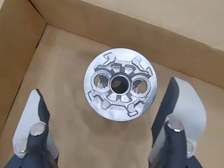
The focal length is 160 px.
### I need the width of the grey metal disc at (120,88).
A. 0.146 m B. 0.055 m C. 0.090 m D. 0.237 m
B

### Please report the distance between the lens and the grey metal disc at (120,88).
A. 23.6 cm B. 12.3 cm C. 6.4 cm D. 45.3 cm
B

